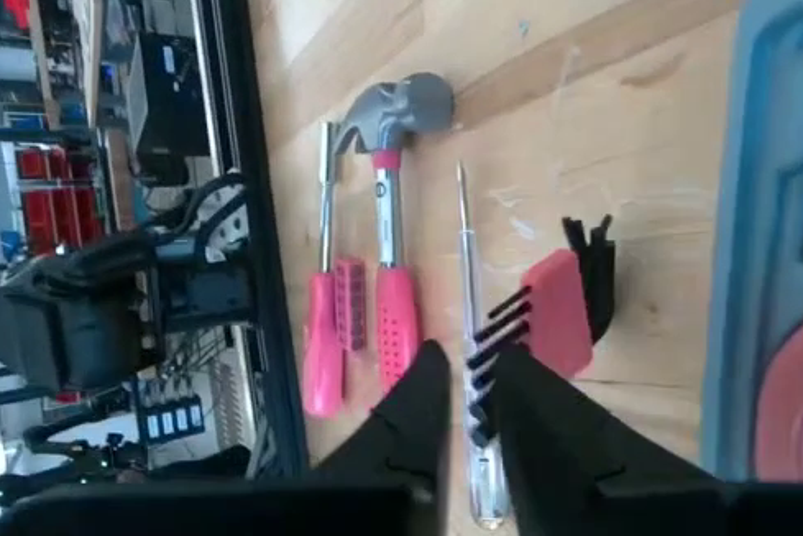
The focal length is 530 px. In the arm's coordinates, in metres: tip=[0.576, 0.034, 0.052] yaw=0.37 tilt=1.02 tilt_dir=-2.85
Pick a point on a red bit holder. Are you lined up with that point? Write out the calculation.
Red bit holder: at (557, 318)
Where the gripper would land if lowered vertically: (592, 336)
Gap right in the image ≈ -0.001 m
Gap up in the image ≈ 0.006 m
Image right, in the arm's axes = (cos(yaw), sin(yaw)) = (cos(0.37), sin(0.37)) = (0.932, 0.362)
Image up, in the arm's axes = (-sin(yaw), cos(yaw)) = (-0.362, 0.932)
Move = gap right × image right + gap up × image up = -0.001 × (0.932, 0.362) + 0.006 × (-0.362, 0.932) = (-0.003, 0.005) m
New position = tip + move = (0.576, 0.034) + (-0.003, 0.005) = (0.573, 0.039) m
Distance to move = √((-0.003)² + 0.005²) = 0.006 m
Lined up (within 0.02 m)? 0.006 < 0.02, so yes
